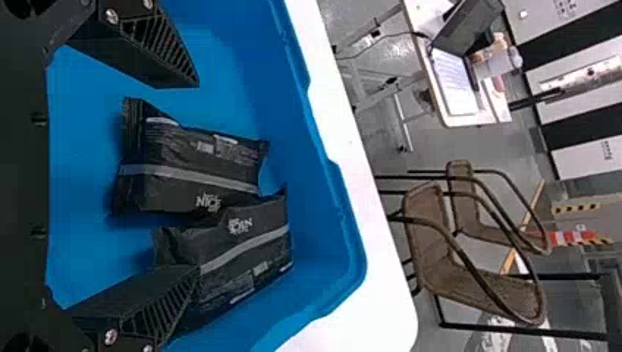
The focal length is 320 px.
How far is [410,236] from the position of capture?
1213mm

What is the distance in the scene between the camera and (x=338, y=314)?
395 millimetres

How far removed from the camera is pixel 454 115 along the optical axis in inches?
42.17

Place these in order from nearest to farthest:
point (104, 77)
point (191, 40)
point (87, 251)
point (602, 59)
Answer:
point (87, 251), point (104, 77), point (191, 40), point (602, 59)

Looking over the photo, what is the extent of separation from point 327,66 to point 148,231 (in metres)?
0.36

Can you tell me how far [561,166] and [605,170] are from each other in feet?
2.63

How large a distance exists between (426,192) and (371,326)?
3.472ft

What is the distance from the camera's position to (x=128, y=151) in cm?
22.9

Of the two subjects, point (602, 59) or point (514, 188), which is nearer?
point (514, 188)

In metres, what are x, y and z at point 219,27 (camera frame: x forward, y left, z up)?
(0.334, 0.102, 0.155)

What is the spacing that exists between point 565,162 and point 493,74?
830.1 cm

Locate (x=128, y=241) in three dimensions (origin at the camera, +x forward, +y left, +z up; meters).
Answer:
(0.232, 0.137, -0.049)

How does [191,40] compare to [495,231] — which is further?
[495,231]

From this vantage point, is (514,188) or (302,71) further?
(514,188)

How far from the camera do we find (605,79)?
22.896 feet

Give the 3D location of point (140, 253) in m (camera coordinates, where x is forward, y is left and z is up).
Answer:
(0.236, 0.131, -0.059)

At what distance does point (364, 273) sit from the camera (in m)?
0.31

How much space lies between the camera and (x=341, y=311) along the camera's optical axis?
0.40 meters

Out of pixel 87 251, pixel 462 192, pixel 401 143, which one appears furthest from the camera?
pixel 401 143

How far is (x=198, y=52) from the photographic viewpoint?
31.8cm

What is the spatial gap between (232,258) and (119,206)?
0.09 meters

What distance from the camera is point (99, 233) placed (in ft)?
0.72

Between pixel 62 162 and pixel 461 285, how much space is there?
4.540ft
